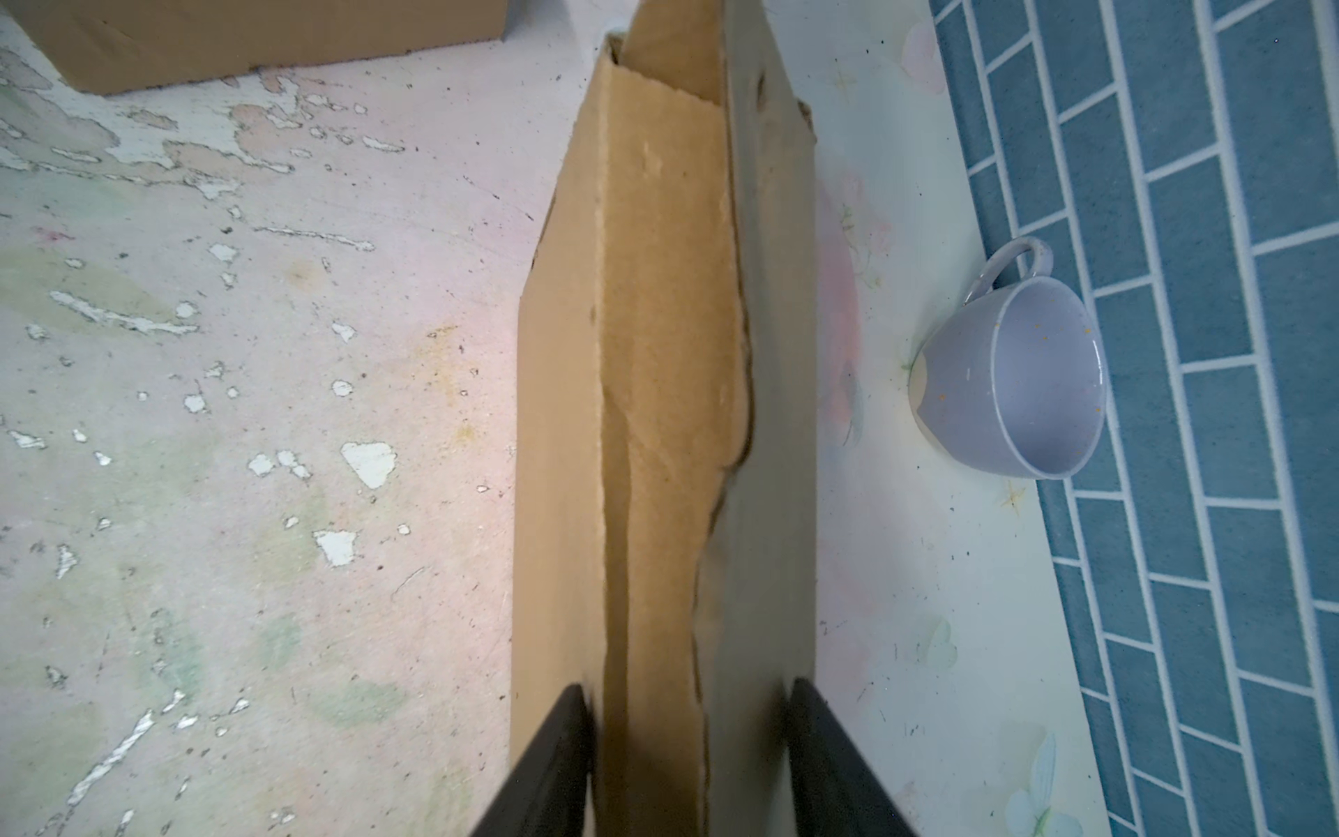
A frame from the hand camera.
I'm wondering whether the lavender mug is less wide than 30 cm. Reply YES or NO.

YES

Of the cardboard box located at <667, 402> and the lavender mug, which sits deeper in the scene?

lavender mug

